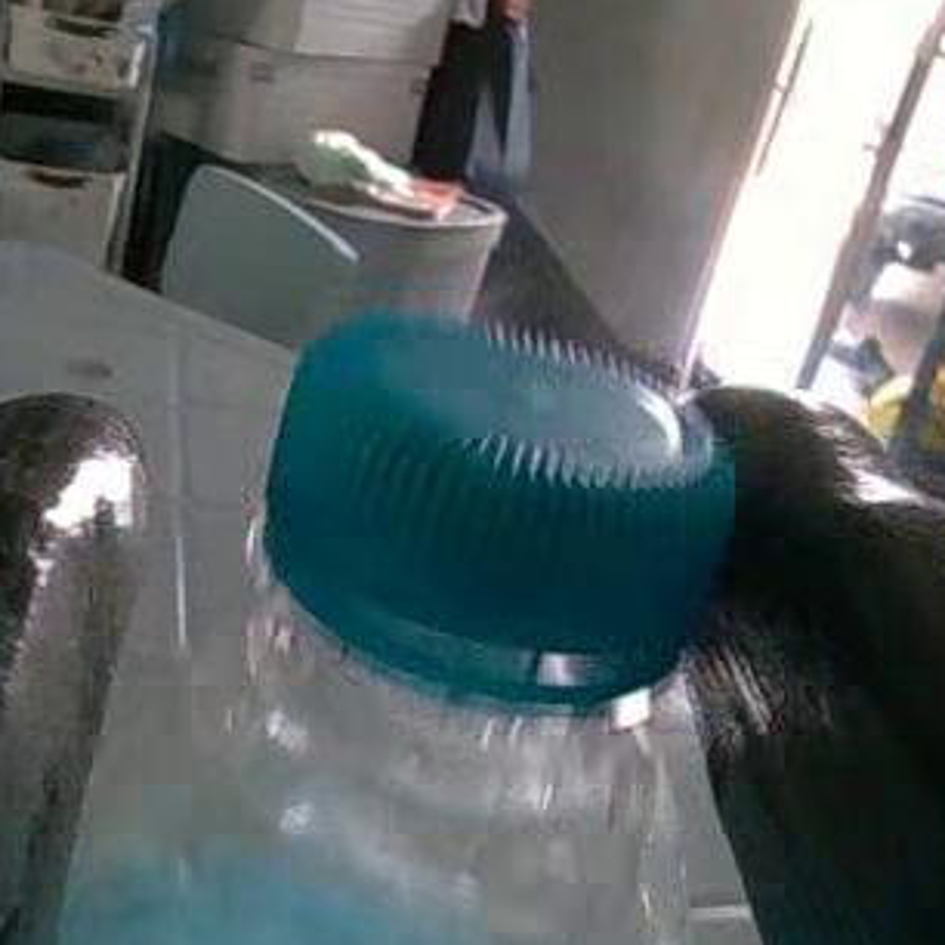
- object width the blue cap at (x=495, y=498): 3.0 cm.
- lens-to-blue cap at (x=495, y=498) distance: 7.7 cm.
